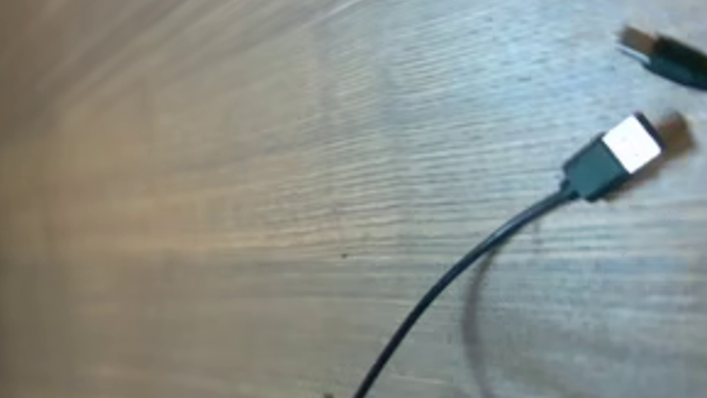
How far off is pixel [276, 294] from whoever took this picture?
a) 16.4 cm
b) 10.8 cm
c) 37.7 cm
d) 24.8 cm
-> c) 37.7 cm
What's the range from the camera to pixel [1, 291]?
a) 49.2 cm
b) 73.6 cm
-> b) 73.6 cm
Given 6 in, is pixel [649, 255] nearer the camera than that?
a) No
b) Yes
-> a) No
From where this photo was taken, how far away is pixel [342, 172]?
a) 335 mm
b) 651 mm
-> a) 335 mm
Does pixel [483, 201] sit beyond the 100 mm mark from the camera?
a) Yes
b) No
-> a) Yes
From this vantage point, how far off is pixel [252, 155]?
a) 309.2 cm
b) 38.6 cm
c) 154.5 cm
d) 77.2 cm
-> b) 38.6 cm
